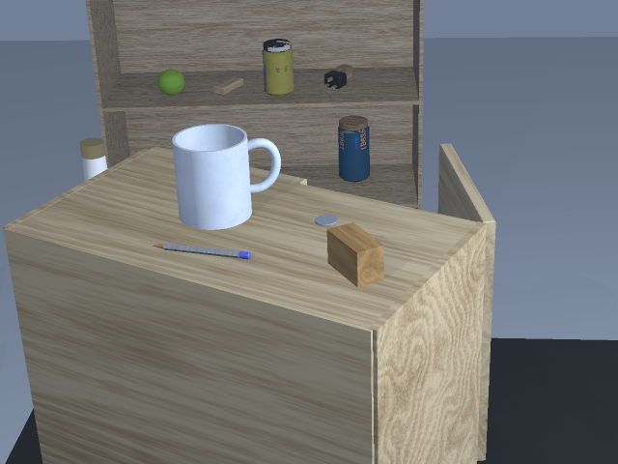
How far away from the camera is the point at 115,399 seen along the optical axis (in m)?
1.214

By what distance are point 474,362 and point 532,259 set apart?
2467 mm

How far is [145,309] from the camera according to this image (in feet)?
3.715

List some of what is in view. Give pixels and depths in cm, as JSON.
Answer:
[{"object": "mug", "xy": [217, 175], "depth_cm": 115.3}, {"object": "block", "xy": [355, 254], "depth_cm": 104.8}]

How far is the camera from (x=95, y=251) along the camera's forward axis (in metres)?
1.144

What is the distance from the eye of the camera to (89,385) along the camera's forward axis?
122.8cm

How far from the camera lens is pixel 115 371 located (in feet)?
3.922

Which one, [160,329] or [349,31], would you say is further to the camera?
[349,31]

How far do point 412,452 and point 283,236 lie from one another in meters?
0.249

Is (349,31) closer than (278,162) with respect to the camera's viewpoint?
No

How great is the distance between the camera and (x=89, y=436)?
1264 mm

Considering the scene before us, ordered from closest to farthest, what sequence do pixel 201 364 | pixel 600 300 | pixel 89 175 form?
pixel 201 364 → pixel 89 175 → pixel 600 300

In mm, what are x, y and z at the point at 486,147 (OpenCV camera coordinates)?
(689, -328, 4472)

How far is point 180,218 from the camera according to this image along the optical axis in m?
1.202

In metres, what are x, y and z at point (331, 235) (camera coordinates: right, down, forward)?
(0.021, 0.003, 1.084)

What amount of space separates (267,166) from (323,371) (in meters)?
1.998

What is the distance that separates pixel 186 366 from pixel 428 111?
3814 millimetres

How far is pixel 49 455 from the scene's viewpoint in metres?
1.319
